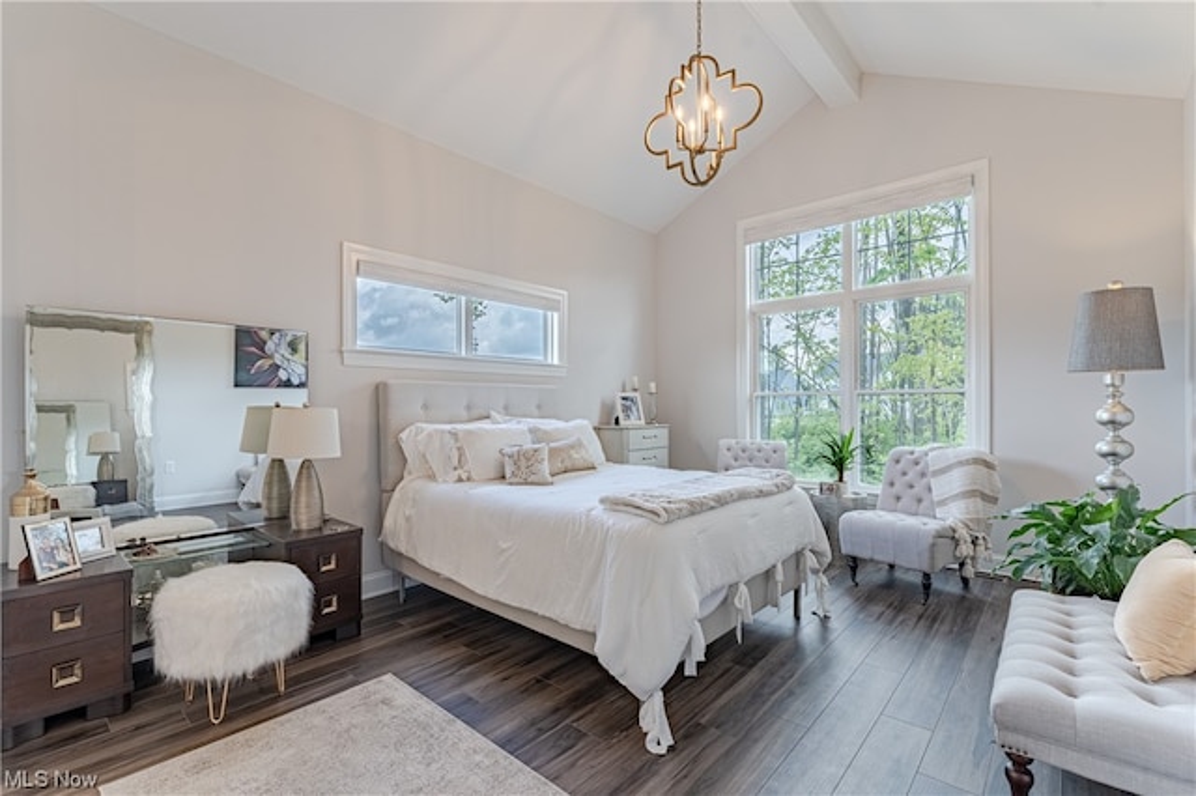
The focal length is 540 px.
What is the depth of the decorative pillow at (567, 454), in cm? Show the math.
Opposite edges: (549, 471), (596, 463)
Real size ≈ 33.2 cm
Apparent size = sqrt((596 - 549)^2 + (471 - 463)^2) = 48 px
Depth = focal length * real size / apparent size = 540 * 33.2 / 48 = 373.5 cm
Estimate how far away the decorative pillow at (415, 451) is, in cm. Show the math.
Opposite edges: (413, 423), (416, 477)
Real size ≈ 35.3 cm
Apparent size = sqrt((416 - 413)^2 + (477 - 423)^2) = 54 px
Depth = focal length * real size / apparent size = 540 * 35.3 / 54 = 353.0 cm
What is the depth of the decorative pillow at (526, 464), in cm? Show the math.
Opposite edges: (502, 464), (550, 464)
Real size ≈ 29.2 cm
Apparent size = 550 - 502 = 48 px
Depth = focal length * real size / apparent size = 540 * 29.2 / 48 = 328.5 cm
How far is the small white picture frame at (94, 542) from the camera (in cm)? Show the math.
Opposite edges: (89, 519), (99, 559)
Real size ≈ 18.2 cm
Apparent size = sqrt((99 - 89)^2 + (559 - 519)^2) = 41 px
Depth = focal length * real size / apparent size = 540 * 18.2 / 41 = 239.7 cm
